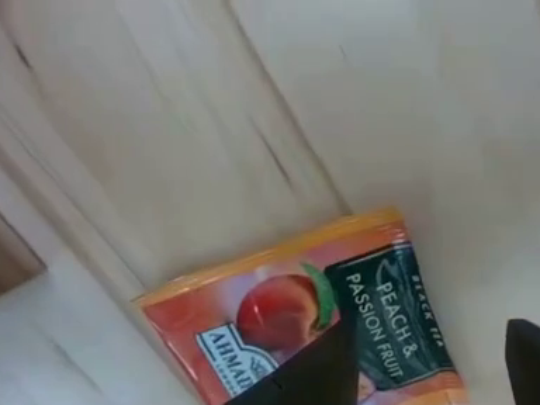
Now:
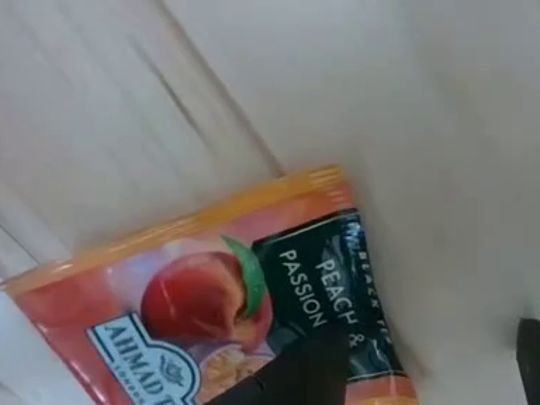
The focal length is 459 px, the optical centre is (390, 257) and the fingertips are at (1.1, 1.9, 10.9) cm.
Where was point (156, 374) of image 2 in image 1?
[247, 372]
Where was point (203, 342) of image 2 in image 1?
[284, 348]
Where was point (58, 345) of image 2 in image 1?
[173, 347]
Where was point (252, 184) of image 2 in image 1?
[326, 221]
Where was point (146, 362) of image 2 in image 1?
[240, 362]
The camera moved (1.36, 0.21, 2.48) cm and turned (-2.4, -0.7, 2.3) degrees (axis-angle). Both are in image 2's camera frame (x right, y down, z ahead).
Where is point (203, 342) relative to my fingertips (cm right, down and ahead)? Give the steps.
In image 1: (284, 348)
Lens distortion: small
With the camera's turn undone = (284, 348) rotated by (2.4, 0.7, -2.3) degrees = (294, 332)
Shift in x = 294 - 203 = 91 px
Pixels from centre = 294 - 390 = -96 px
Depth = (focal length * move right - pixels from centre * move ahead) / shift = (459 * 1.36 - (-96) * 2.48) / 91 = (624.24 - (-238.08)) / 91 = 862.32 / 91 = 9.5 cm
Right of the camera = (x - centre x) * depth / focal length = (203 - 390) * 9.5 / 459 = -3.9 cm
Down from the camera = (y - centre y) * depth / focal length = (342 - 257) * 9.5 / 459 = 1.8 cm
Offset = (right, down, depth) - fingertips = (-3.9, 1.8, 9.5) - (1.1, 1.9, 10.9) = (-5.0, -0.1, -1.4) cm
Would closing now pinch that exact spot? maybe
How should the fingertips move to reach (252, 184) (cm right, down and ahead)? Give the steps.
In image 1: (326, 221)
Lens distortion: small
With the camera's turn undone = (326, 221) rotated by (2.4, 0.7, -2.3) degrees = (330, 204)
Shift in x = 330 - 252 = 78 px
Pixels from centre = 330 - 390 = -60 px
Depth = (focal length * move right - pixels from centre * move ahead) / shift = (459 * 1.36 - (-60) * 2.48) / 78 = (624.24 - (-148.8)) / 78 = 773.04 / 78 = 9.9 cm
Right of the camera = (x - centre x) * depth / focal length = (252 - 390) * 9.9 / 459 = -3.0 cm
Down from the camera = (y - centre y) * depth / focal length = (184 - 257) * 9.9 / 459 = -1.6 cm
Offset = (right, down, depth) - fingertips = (-3.0, -1.6, 9.9) - (1.1, 1.9, 10.9) = (-4.1, -3.5, -1.0) cm
Would closing now pinch that exact spot? no
